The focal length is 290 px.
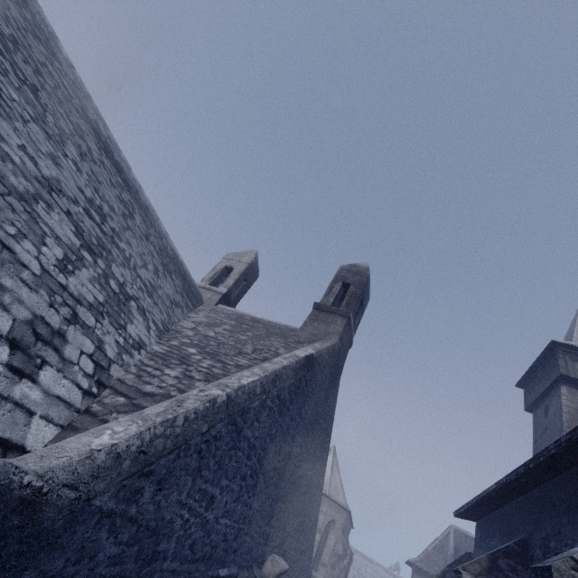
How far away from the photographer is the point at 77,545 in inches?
83.4

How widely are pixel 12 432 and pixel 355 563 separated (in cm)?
8857

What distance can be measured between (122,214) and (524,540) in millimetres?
11638

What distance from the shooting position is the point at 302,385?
20.9ft

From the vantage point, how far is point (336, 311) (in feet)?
31.9

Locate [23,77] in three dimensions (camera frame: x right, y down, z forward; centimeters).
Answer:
(-409, -327, 446)

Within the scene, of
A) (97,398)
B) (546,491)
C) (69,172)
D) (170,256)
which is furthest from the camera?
(170,256)

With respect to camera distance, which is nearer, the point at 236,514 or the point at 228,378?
the point at 228,378

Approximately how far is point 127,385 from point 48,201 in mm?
2656

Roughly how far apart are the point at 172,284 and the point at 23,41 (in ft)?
18.0

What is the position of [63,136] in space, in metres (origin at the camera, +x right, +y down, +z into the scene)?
(-3.90, -2.63, 5.00)

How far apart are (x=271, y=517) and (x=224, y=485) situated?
376cm

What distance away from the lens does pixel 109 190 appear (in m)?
6.24

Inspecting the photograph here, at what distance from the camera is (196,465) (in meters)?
3.29

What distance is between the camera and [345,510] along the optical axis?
25.1 m

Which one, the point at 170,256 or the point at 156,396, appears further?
the point at 170,256

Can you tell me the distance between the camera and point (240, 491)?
15.3 ft

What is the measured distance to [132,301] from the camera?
528 cm

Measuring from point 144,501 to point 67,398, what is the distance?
1.28 m

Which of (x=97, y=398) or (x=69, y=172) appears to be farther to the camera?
(x=69, y=172)

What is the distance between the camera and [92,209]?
5.05 m

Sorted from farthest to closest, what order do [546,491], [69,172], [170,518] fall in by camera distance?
[546,491] → [69,172] → [170,518]

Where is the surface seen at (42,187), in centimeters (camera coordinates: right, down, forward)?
(-327, -135, 384)
